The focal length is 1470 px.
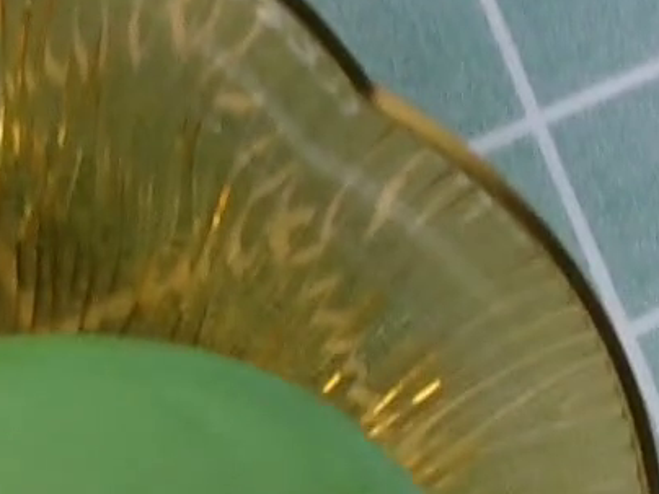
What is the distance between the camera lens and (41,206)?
0.231 m

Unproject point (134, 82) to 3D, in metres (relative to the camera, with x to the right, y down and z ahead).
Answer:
(-0.031, -0.026, 0.235)

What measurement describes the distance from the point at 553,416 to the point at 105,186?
7.9cm

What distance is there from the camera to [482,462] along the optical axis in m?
0.242

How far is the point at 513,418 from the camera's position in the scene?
0.789 feet

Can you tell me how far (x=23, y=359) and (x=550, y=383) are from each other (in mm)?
138

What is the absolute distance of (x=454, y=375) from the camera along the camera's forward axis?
243 mm

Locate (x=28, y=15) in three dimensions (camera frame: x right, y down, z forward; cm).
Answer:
(-4.7, -3.7, 23.2)

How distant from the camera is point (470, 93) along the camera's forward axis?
27.9 centimetres

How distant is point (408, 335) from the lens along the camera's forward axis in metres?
0.243

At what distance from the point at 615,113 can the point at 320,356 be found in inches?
3.12

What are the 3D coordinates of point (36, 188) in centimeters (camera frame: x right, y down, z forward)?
(-4.6, -1.0, 23.1)

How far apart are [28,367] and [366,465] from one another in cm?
2.8

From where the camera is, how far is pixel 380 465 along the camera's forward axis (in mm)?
121

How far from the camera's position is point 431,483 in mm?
245

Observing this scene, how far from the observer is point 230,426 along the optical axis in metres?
0.111

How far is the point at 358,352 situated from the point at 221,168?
0.123 ft
